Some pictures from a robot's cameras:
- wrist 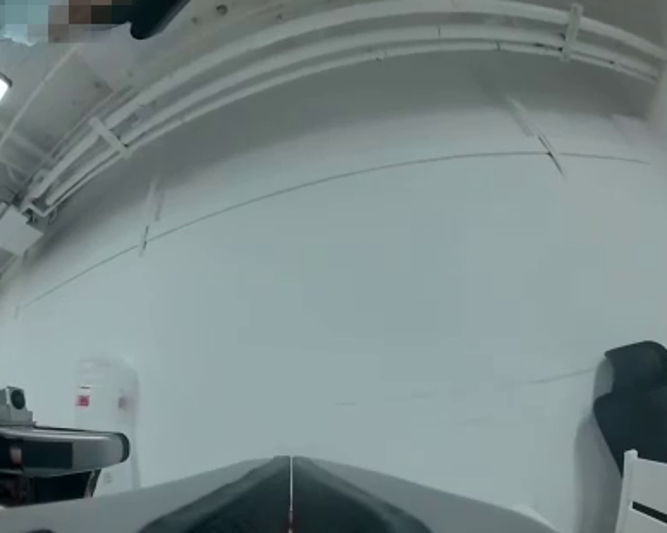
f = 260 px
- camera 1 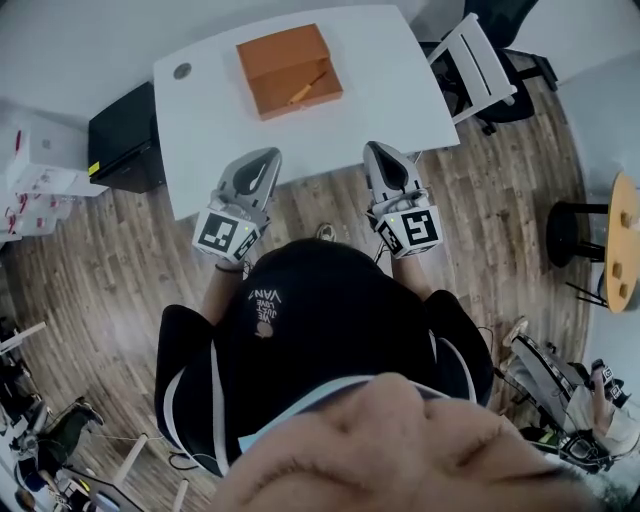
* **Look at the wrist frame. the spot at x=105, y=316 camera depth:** 50.6in.
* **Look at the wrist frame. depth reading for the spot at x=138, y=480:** 30.6in.
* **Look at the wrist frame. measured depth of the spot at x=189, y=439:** 33.4in.
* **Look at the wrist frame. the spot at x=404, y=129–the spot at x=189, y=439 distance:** 73.9in.
